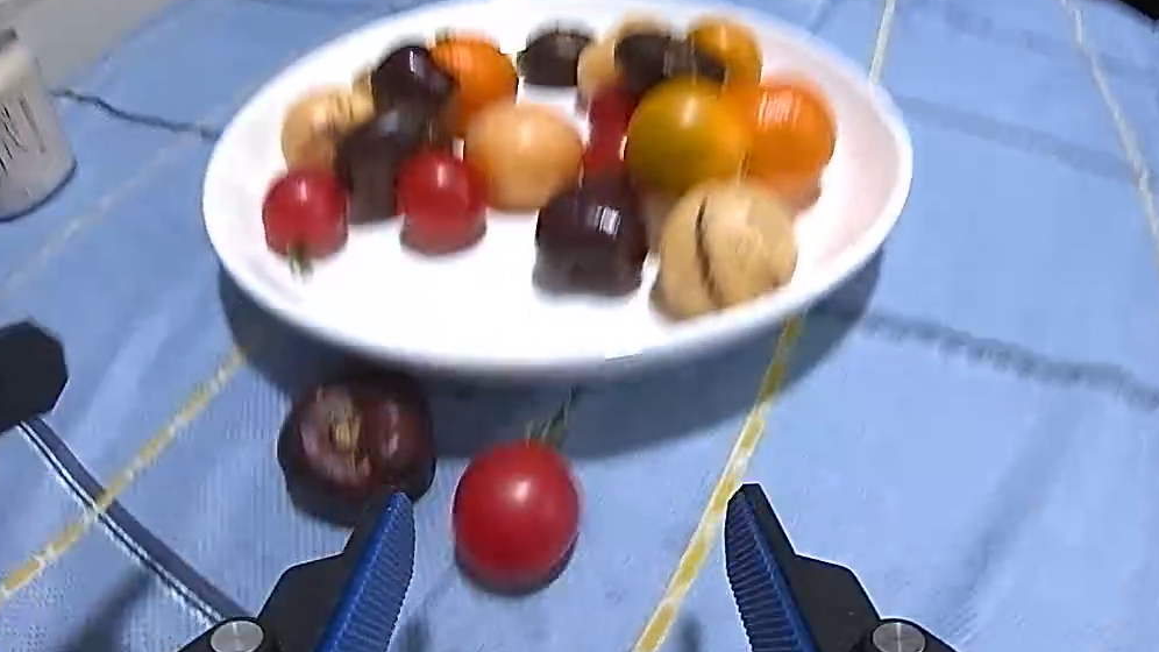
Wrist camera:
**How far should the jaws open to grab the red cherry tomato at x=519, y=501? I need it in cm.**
About 2.8 centimeters.

